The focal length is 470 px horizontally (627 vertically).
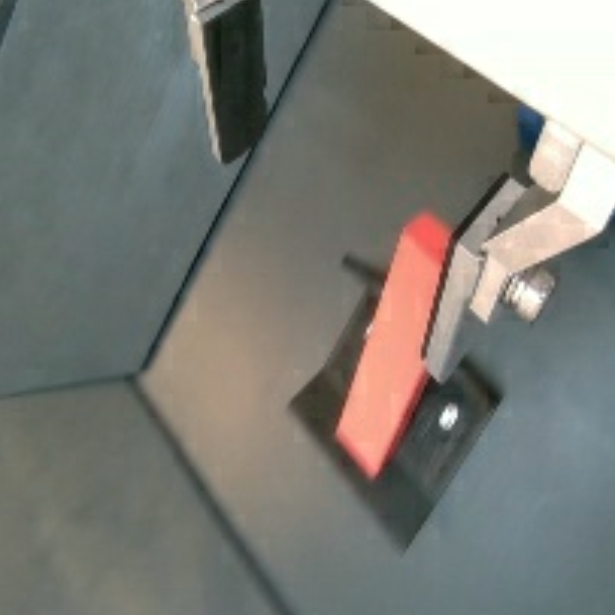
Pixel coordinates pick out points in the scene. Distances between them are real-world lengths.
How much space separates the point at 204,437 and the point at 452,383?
0.237 m

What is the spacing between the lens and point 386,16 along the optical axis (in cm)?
39.4

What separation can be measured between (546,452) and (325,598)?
0.197 meters

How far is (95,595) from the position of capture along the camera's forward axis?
0.393m

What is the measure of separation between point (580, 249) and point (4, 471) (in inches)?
19.88

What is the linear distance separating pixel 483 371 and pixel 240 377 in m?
0.213

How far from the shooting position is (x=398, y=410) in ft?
1.013

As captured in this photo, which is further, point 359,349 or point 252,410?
point 252,410

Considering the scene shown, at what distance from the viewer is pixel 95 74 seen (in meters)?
0.399

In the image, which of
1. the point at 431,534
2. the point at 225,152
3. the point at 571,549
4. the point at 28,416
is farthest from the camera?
the point at 28,416

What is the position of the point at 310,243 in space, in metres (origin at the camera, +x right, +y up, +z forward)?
(0.003, 0.041, 0.414)

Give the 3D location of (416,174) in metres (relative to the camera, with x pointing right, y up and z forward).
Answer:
(0.087, 0.079, 0.377)

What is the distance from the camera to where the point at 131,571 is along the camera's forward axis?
40.5cm

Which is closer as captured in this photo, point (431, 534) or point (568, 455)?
point (568, 455)

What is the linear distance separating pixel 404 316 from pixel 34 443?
37.5 centimetres

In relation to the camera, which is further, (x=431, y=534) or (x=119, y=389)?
(x=119, y=389)

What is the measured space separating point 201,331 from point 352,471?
0.190 m

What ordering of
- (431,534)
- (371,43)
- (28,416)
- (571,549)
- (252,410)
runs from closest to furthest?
(571,549) < (431,534) < (371,43) < (252,410) < (28,416)

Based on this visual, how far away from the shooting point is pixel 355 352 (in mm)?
384

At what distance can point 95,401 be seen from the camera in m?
0.479

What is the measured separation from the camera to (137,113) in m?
0.414

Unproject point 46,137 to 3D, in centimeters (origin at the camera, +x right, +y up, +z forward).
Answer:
(-22.5, 11.0, 40.9)

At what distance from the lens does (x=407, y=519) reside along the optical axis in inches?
13.40
